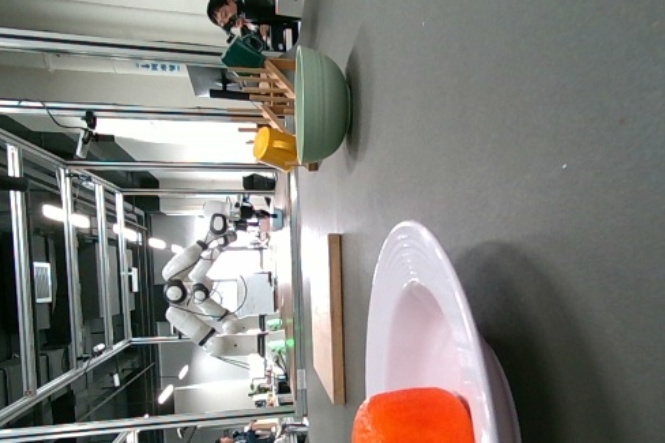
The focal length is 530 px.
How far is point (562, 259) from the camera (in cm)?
18.7
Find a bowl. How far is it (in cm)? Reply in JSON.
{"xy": [323, 102], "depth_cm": 57.2}
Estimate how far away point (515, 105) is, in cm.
21.7
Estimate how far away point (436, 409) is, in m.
0.250
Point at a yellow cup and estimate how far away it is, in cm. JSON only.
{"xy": [274, 147], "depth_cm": 97.8}
